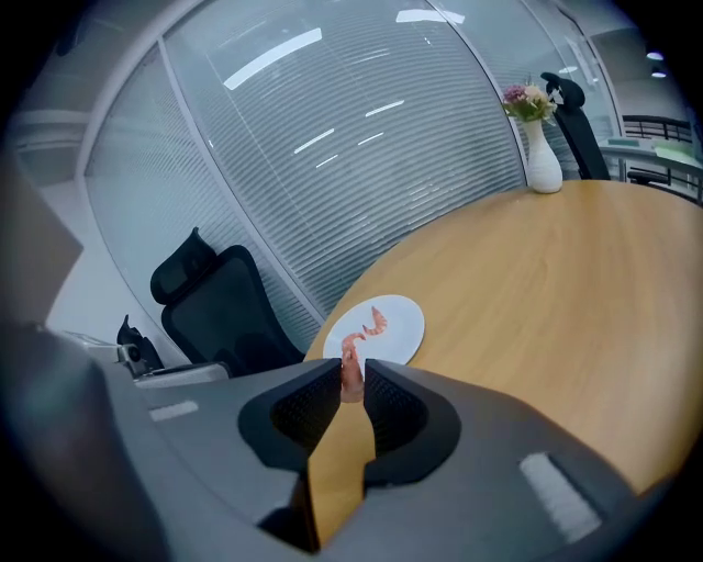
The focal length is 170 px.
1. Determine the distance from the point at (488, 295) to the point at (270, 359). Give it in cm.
63.6 cm
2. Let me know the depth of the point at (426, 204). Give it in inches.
20.0 in
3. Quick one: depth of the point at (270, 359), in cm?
52.0 cm
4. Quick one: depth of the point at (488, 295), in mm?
177 mm
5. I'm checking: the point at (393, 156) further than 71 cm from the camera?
no
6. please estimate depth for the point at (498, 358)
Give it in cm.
11.6 cm
